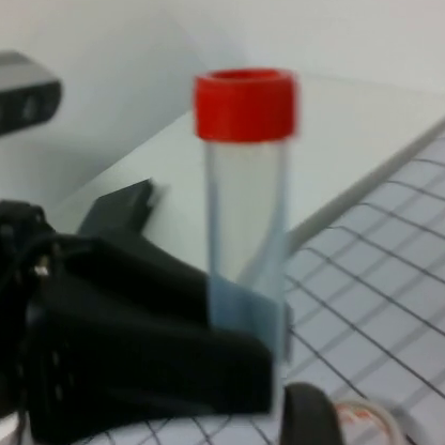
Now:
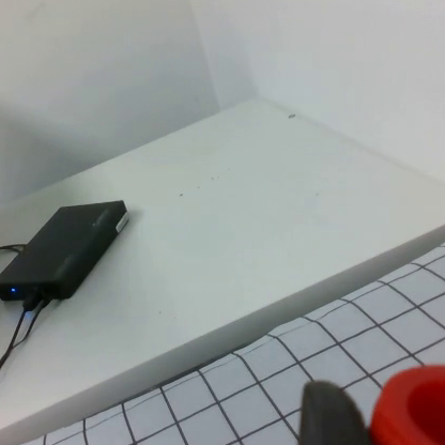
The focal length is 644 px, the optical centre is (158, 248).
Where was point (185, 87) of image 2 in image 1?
[186, 72]
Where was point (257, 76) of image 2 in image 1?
[248, 44]
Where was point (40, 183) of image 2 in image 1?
[73, 189]
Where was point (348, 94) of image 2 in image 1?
[330, 35]
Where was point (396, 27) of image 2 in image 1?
out of view
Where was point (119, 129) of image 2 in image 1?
[134, 124]
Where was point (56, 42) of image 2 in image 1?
[61, 56]
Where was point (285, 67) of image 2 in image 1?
[271, 28]
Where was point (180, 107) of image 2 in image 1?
[185, 92]
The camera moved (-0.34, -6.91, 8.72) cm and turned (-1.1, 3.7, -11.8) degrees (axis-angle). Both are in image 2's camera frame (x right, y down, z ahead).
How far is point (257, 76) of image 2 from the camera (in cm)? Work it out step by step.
Same point in image 1: (248, 44)
Lens distortion: small
Corrected for the turn = (248, 44) rotated by (1.1, -3.7, 11.8) degrees = (247, 51)
Parallax in y = 51 - 76 = -25 px
Pixels from centre = 51 - 248 = -197 px
Depth = (focal length * move down - pixels from centre * move ahead) / parallax = (644 * (-6.91) - (-197) * 8.72) / (-25) = (-4450.04 - (-1717.84)) / (-25) = -2732.2 / (-25) = 109.3 cm
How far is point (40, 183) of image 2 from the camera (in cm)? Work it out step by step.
Same point in image 1: (73, 189)
Lens distortion: small
Corrected for the turn = (73, 189) rotated by (1.1, -3.7, 11.8) degrees = (46, 155)
Parallax in y = 155 - 183 = -28 px
Pixels from centre = 155 - 248 = -93 px
Depth = (focal length * move down - pixels from centre * move ahead) / parallax = (644 * (-6.91) - (-93) * 8.72) / (-28) = (-4450.04 - (-810.96)) / (-28) = -3639.08 / (-28) = 130.0 cm
